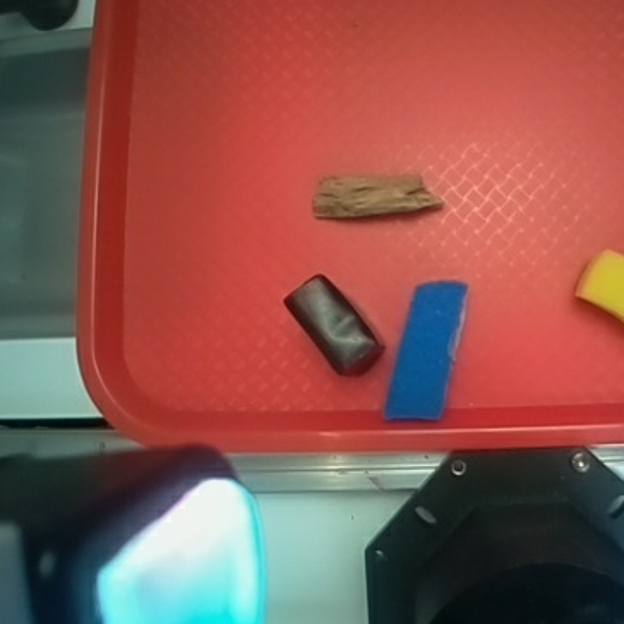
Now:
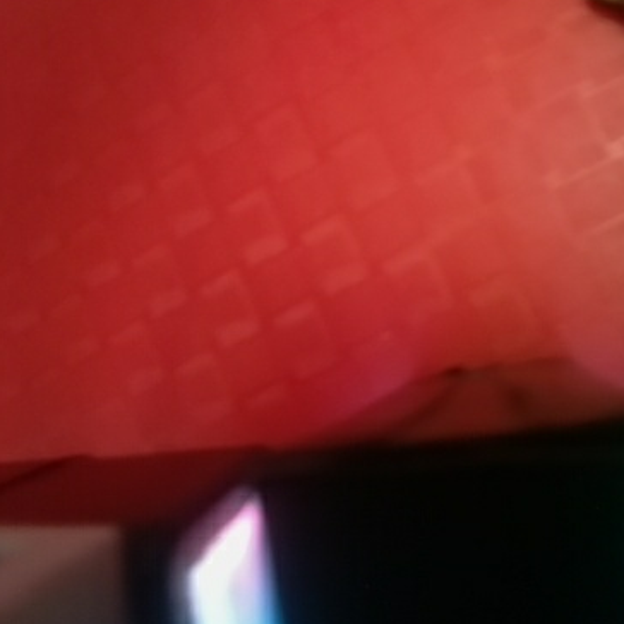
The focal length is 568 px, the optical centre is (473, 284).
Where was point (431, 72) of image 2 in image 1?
[286, 244]
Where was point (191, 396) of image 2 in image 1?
[254, 341]
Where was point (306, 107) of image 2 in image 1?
[259, 262]
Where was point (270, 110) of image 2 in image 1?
[250, 265]
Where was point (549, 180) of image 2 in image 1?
[321, 258]
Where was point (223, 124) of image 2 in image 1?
[239, 273]
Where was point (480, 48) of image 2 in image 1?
[295, 235]
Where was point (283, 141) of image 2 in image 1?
[256, 271]
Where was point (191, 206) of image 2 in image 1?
[237, 295]
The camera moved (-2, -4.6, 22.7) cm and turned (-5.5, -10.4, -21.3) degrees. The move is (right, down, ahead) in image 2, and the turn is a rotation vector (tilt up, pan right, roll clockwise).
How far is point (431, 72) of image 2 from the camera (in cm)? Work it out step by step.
In image 1: (286, 244)
Lens distortion: small
Without the rotation = (286, 244) rotated by (5.5, 10.4, 21.3) degrees = (427, 147)
Parallax in y = 147 - 72 = 75 px
Pixels from centre = 147 - 284 = -137 px
Depth = (focal length * move down - pixels from centre * move ahead) / parallax = (568 * (-4.6) - (-137) * 22.7) / 75 = (-2612.8 - (-3109.9)) / 75 = 497.1 / 75 = 6.6 cm
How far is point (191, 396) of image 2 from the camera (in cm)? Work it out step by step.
In image 1: (254, 341)
Lens distortion: small
Without the rotation = (254, 341) rotated by (5.5, 10.4, 21.3) degrees = (368, 225)
Parallax in x = 368 - 191 = 177 px
Pixels from centre = 368 - 473 = -105 px
Depth = (focal length * move right - pixels from centre * move ahead) / parallax = (568 * (-2) - (-105) * 22.7) / 177 = (-1136 - (-2383.5)) / 177 = 1247.5 / 177 = 7.0 cm
